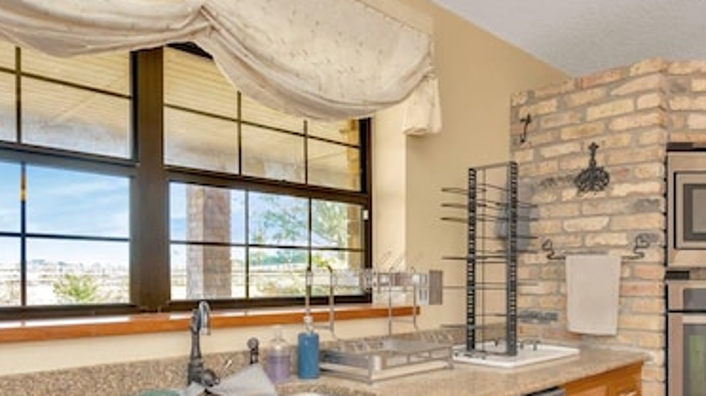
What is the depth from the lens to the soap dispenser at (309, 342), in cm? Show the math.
Edge pixels: (307, 312), (307, 380)
Real span across the line of sight ≈ 22.6 cm
Span in the image = 380 - 312 = 68 px
Focal length ≈ 580 px
Distance from the camera = focal length × real span / span in the image = 580 × 22.6 / 68 = 192.8 cm
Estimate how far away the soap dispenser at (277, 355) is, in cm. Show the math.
Edge pixels: (277, 326), (277, 385)
Real span across the line of sight ≈ 18.9 cm
Span in the image = 385 - 326 = 59 px
Distance from the camera = focal length × real span / span in the image = 580 × 18.9 / 59 = 185.8 cm
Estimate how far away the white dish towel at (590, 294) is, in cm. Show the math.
Edge pixels: (593, 253), (593, 336)
Real span across the line of sight ≈ 37.7 cm
Span in the image = 336 - 253 = 83 px
Distance from the camera = focal length × real span / span in the image = 580 × 37.7 / 83 = 263.4 cm
